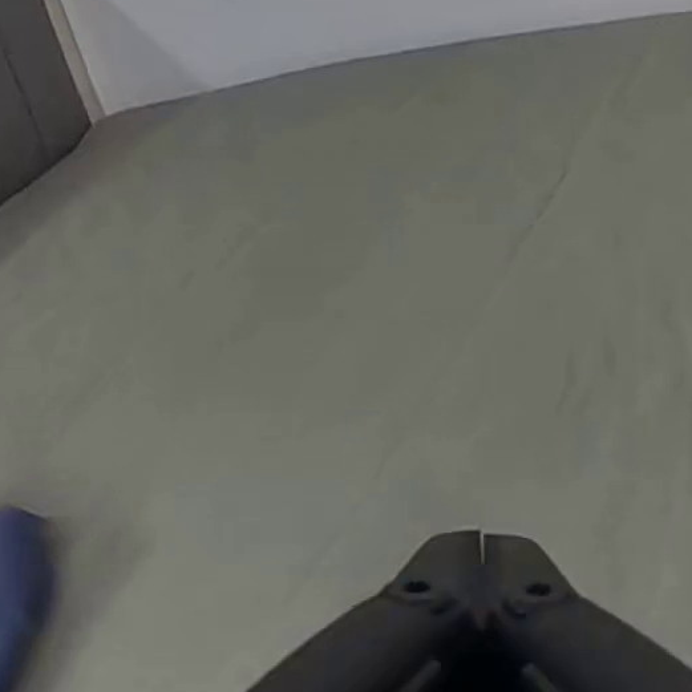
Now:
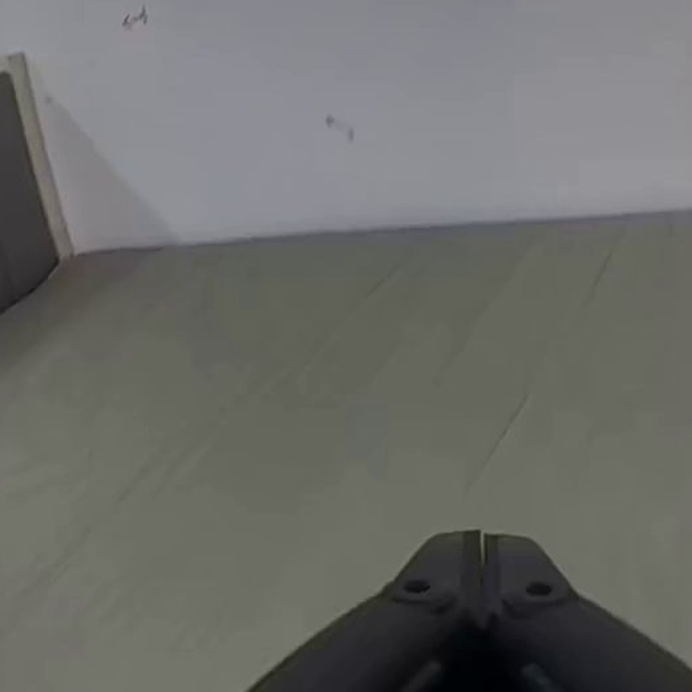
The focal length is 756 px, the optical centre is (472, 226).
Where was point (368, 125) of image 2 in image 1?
out of view
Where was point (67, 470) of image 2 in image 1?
[110, 294]
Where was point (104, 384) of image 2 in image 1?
[143, 216]
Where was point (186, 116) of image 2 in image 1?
out of view
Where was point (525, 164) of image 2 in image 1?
out of view
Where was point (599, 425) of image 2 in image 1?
[644, 189]
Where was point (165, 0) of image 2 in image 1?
out of view
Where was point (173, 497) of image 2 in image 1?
[217, 298]
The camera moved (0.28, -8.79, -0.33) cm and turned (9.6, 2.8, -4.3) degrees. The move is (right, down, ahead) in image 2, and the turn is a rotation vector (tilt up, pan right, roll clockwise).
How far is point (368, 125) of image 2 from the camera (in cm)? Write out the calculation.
Match in image 1: out of view, so can't triangulate
Estimated depth: about 116.0 cm
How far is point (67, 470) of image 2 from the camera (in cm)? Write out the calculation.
Match in image 1: (110, 294)
Lens distortion: too large to triangulate
Estimated depth: about 63.8 cm
